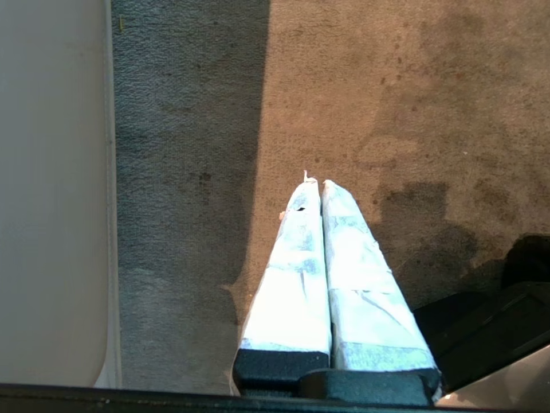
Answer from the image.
what depth is the spot at pixel (510, 391) at
I need it in centimeters. Digits only. Answer: 33.1
Any idea how far the spot at pixel (22, 18) is from the spot at pixel (274, 50), in centimeters? Digits only. Answer: 31.2
Do you think the spot at pixel (186, 225) or the spot at pixel (22, 18) is closer to the camera? Answer: spot at pixel (22, 18)
Say the depth of the spot at pixel (406, 219). I need it in centimeters. Digits only. Answer: 51.8
I want to know how far the spot at pixel (165, 145) is from the camera. I need it in centimeters. Digits only. Answer: 51.0
